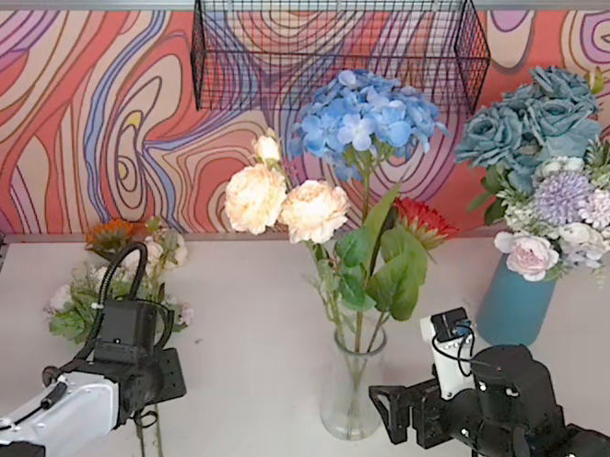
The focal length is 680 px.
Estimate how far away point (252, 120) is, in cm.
111.8
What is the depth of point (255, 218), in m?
0.726
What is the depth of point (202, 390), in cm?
109.0
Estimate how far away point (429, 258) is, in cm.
81.8
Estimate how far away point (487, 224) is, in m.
0.917
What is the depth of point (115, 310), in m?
0.760
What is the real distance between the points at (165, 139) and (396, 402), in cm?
63.7
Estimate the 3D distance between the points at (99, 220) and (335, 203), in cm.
65.1
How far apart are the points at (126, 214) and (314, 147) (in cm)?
61.0
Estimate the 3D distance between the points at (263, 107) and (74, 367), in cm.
58.9
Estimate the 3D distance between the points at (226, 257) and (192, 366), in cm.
21.8
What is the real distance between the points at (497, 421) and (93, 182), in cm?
83.3
